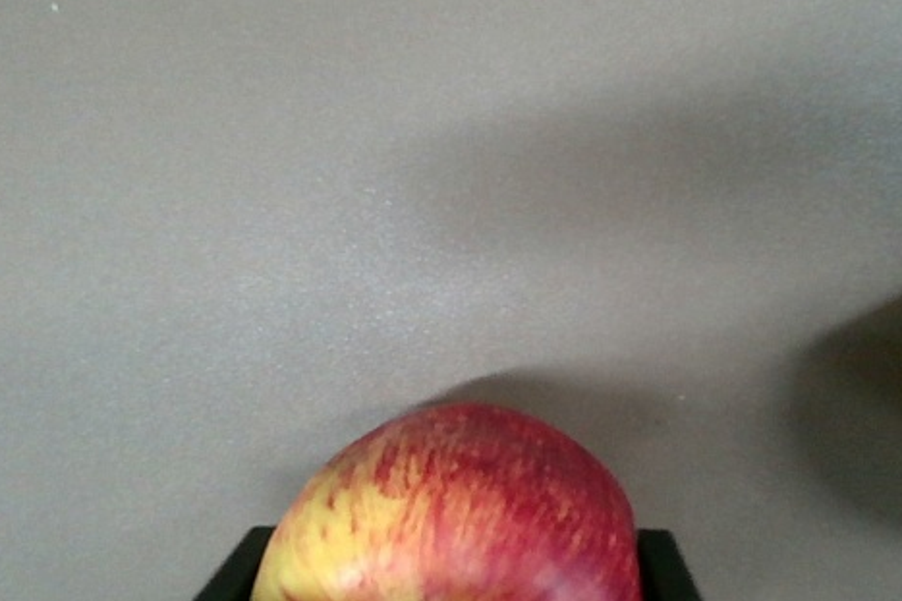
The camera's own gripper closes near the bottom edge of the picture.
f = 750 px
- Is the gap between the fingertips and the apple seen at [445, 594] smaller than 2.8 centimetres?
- no
